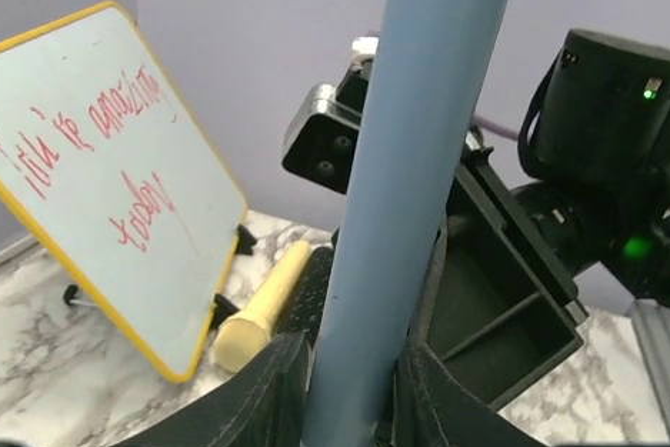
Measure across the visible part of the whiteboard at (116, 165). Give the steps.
True span ~ 28.0 cm
Edge pixels: (4, 40), (223, 284)
Span in the image = sqrt((223 - 4)**2 + (284 - 40)**2) = 328 px
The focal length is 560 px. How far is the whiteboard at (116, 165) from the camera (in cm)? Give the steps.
Distance from the camera = focal length * true span / span in the image = 560 * 28.0 / 328 = 47.8 cm
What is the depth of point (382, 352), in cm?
12.6
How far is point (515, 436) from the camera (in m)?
0.081
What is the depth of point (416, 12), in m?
0.095
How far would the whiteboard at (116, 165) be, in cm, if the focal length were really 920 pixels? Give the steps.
Distance from the camera = focal length * true span / span in the image = 920 * 28.0 / 328 = 78.5 cm
